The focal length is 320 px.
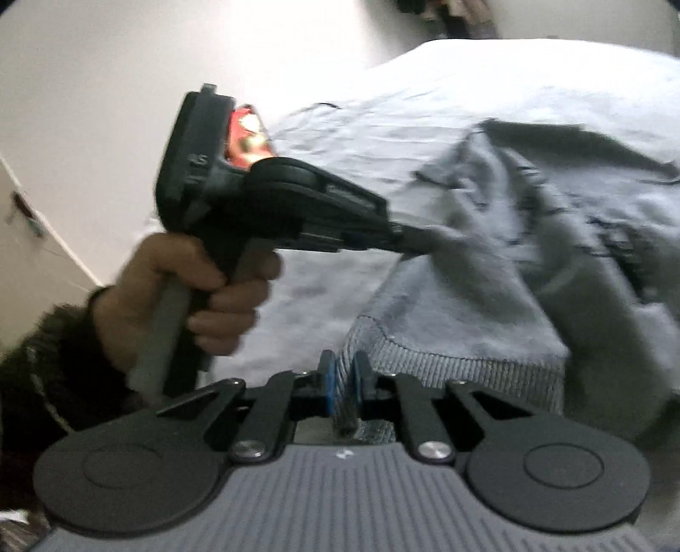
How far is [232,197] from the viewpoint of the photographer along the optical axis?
141mm

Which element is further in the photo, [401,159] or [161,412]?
[401,159]

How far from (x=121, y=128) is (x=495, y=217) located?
1.507 meters

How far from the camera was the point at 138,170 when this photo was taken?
3.784 feet

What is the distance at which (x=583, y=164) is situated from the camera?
0.242 metres

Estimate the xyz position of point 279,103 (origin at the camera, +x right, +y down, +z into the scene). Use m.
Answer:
(-0.336, -0.922, 1.416)

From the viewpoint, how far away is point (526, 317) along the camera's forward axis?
0.140 metres

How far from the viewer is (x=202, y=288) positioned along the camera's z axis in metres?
0.162

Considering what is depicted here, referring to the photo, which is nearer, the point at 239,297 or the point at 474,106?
the point at 239,297

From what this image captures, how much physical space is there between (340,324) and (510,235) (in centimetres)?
15.5

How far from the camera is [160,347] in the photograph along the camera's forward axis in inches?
6.13

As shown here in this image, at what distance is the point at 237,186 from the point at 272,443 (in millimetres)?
120

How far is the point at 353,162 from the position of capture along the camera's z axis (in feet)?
1.476

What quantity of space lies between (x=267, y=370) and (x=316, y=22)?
1.850 meters

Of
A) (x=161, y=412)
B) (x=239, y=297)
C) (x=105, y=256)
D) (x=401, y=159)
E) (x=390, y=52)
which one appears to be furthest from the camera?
(x=390, y=52)

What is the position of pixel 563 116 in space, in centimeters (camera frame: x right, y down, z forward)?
(31.3, -23.8, 32.6)

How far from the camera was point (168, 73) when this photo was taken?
104.1 centimetres

